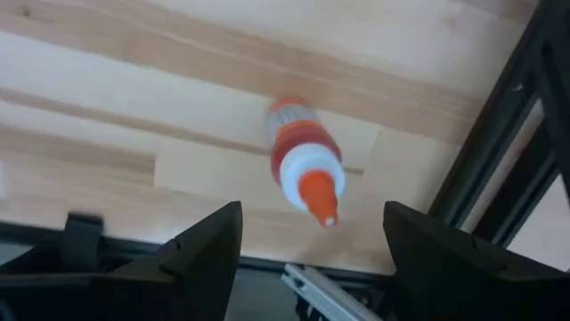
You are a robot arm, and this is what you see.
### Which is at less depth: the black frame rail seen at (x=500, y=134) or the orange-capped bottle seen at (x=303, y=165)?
The orange-capped bottle

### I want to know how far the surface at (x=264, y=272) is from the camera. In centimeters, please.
Approx. 27.0 centimetres

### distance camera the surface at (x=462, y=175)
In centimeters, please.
Approx. 23.4 centimetres

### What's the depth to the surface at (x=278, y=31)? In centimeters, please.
Approx. 18.7 centimetres

